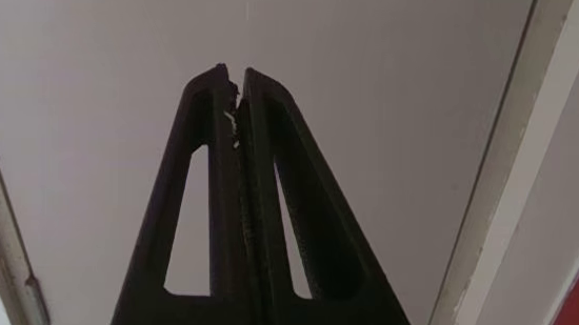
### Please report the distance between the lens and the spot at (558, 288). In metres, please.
0.854 m

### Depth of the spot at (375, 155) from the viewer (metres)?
0.726 m

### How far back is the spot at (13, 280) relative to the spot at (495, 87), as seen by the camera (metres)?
0.121 m

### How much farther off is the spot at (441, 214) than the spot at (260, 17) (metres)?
0.213 m

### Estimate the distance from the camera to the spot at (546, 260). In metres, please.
0.817 m

